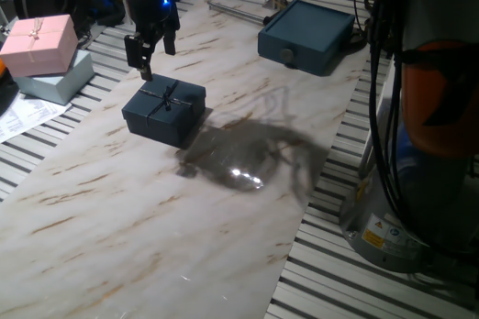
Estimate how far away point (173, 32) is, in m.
0.826
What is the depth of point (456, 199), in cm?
65.5
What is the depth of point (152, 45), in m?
0.762
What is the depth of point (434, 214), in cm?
66.5
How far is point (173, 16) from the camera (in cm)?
81.2
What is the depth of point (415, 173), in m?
0.663
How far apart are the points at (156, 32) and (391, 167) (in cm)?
46.3
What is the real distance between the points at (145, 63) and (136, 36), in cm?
5.5
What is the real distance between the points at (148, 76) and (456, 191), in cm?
55.9
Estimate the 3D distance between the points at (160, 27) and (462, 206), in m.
0.596
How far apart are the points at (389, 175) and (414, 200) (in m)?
0.053
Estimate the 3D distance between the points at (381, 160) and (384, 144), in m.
0.029
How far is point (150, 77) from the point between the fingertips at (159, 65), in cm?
4.9
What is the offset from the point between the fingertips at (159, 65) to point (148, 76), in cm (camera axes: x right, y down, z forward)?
-1.6, 2.9, -3.9
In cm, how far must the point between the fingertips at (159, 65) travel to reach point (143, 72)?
6.1
